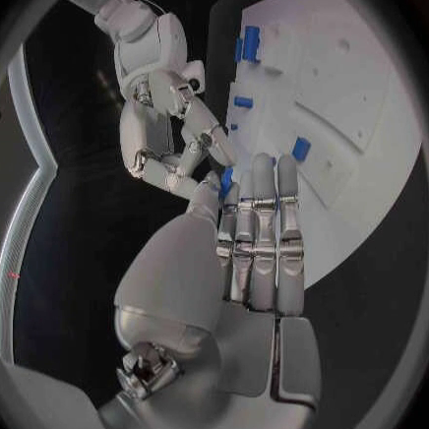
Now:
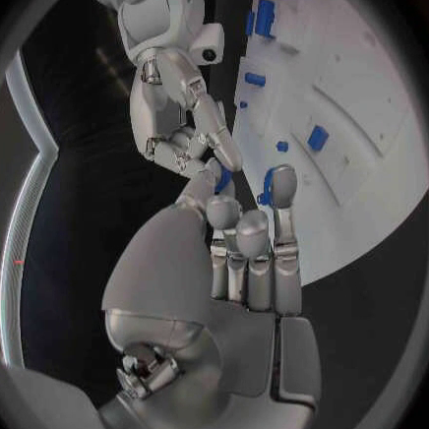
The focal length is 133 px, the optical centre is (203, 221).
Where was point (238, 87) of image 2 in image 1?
[229, 110]
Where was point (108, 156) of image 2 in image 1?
[106, 178]
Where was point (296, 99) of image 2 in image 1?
[280, 116]
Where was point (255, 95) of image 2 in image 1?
[244, 117]
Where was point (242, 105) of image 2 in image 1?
[233, 128]
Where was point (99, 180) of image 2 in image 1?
[96, 200]
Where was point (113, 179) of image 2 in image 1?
[110, 200]
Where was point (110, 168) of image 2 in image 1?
[107, 189]
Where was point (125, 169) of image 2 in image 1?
[122, 191]
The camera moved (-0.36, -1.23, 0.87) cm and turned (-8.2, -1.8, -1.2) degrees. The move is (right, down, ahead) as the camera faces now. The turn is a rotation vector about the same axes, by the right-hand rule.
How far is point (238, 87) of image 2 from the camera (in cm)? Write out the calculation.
Same point in image 1: (229, 110)
Lens distortion: too large to triangulate
Depth by eye ≈ 26.0 cm
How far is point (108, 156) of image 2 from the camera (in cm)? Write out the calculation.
Same point in image 1: (106, 178)
Lens distortion: too large to triangulate
Depth by eye ≈ 81.8 cm
